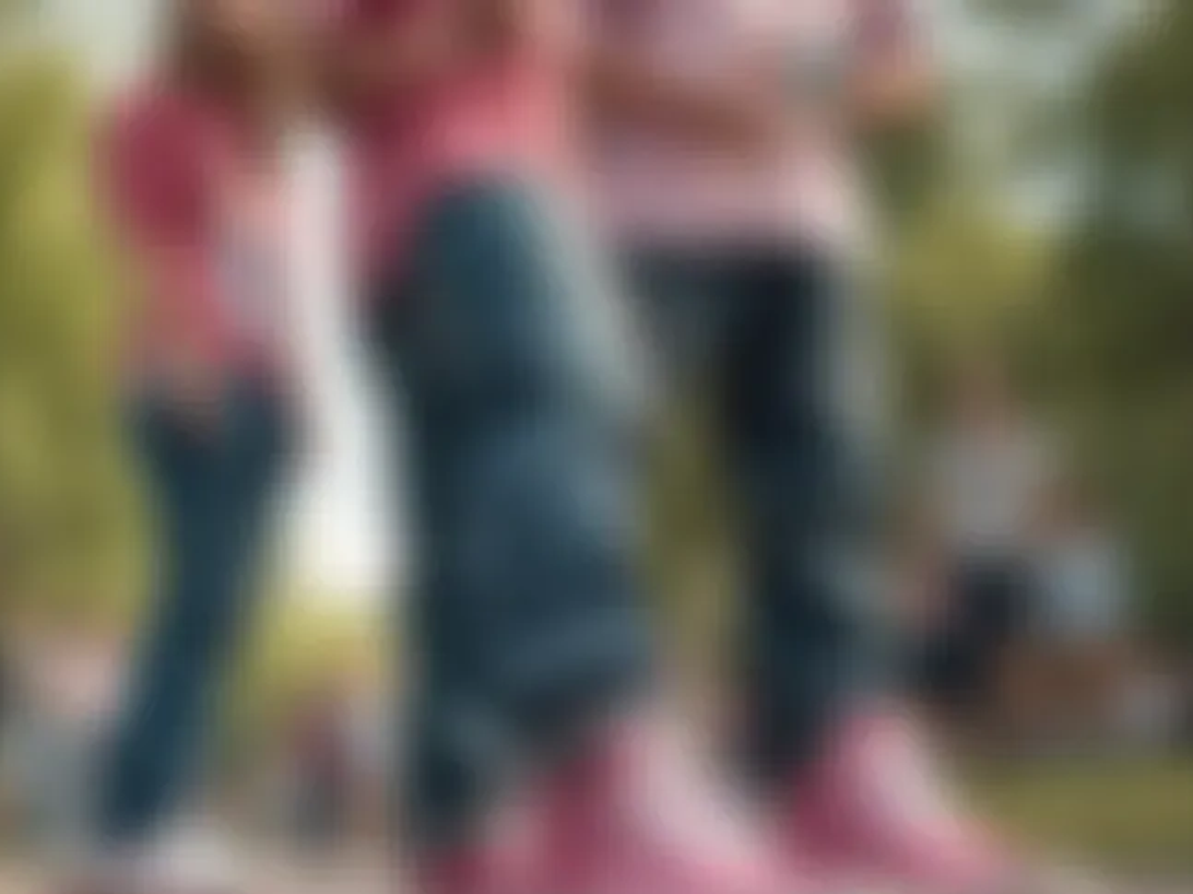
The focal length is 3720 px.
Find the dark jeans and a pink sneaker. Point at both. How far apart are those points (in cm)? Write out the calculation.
Dark jeans: pixel (507, 496), depth: about 275.4 cm
Pink sneaker: pixel (915, 834), depth: about 263.8 cm
Gap across the image: about 38.1 cm
Depth gap = 275.4 - 263.8 = 11.6 cm
Total distance = sqrt(gap across the image^2 + depth gap^2) = sqrt(38.1^2 + 11.6^2) = 39.8 cm
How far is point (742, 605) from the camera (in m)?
2.674
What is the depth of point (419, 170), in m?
2.757
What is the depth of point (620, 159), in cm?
269.0
